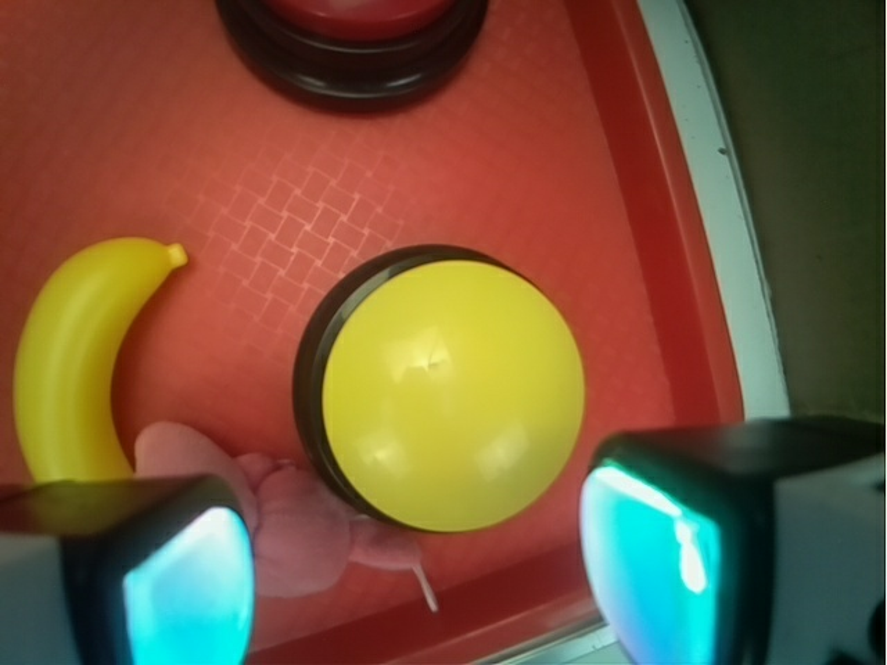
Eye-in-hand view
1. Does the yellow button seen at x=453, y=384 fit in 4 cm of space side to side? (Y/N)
N
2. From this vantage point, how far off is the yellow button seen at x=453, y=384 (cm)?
From where the picture was taken, the yellow button seen at x=453, y=384 is about 11 cm away.
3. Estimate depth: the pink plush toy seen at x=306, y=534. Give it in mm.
The camera is separated from the pink plush toy seen at x=306, y=534 by 121 mm.
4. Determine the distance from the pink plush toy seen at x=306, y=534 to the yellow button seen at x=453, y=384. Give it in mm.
The direct distance between the pink plush toy seen at x=306, y=534 and the yellow button seen at x=453, y=384 works out to 57 mm.
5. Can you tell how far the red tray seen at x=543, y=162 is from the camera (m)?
Relative to the camera, the red tray seen at x=543, y=162 sits at a depth of 0.16 m.
